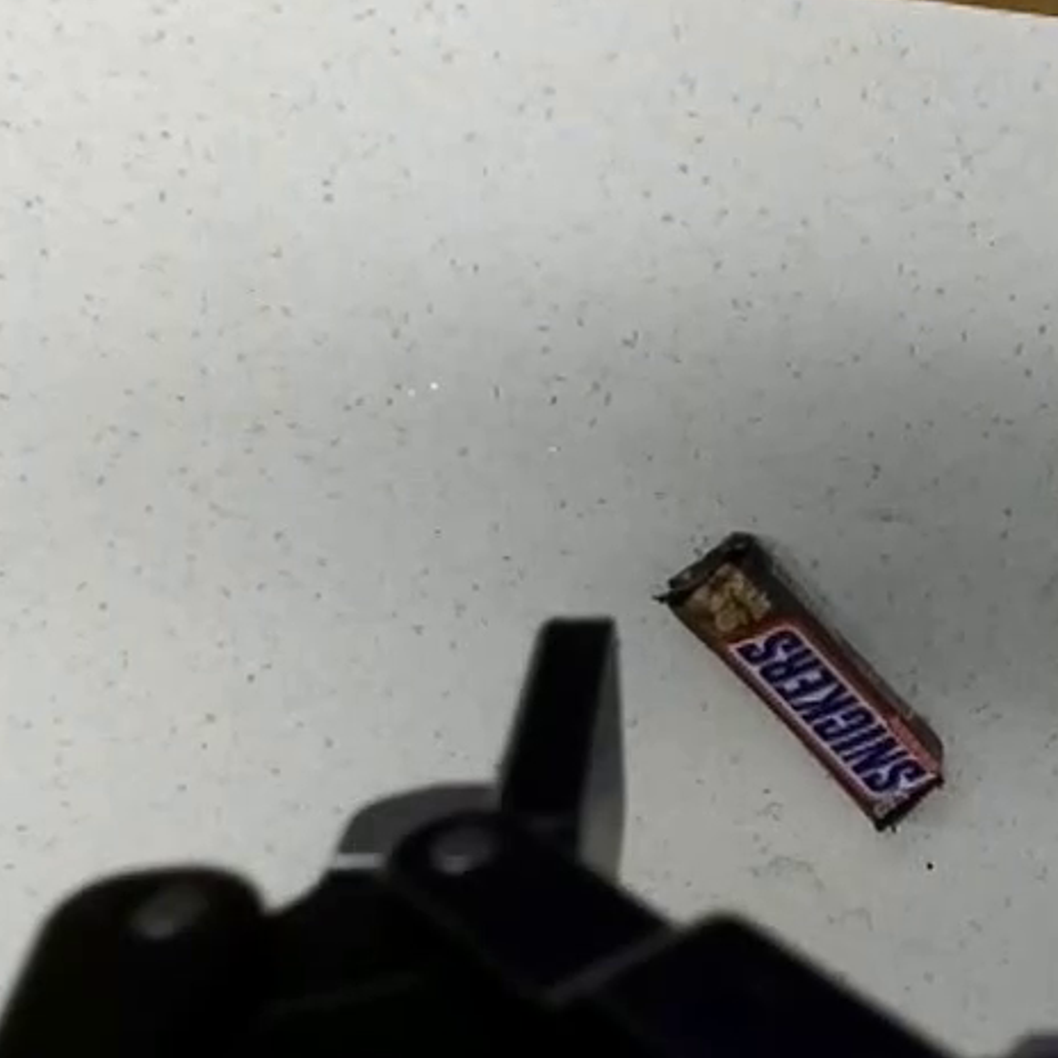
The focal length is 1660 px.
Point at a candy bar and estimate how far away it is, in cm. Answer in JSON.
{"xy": [806, 682], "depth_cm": 53.1}
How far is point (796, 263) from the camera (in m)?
0.509
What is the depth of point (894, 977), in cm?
59.2
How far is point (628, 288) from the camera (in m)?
0.508
